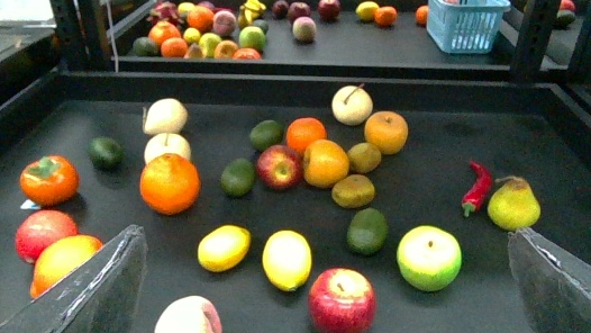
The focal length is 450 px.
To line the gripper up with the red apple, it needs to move 2.1 inches right.
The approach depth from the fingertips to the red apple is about 11.0 inches.
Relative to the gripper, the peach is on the left.
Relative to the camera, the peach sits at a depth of 19.0 inches.
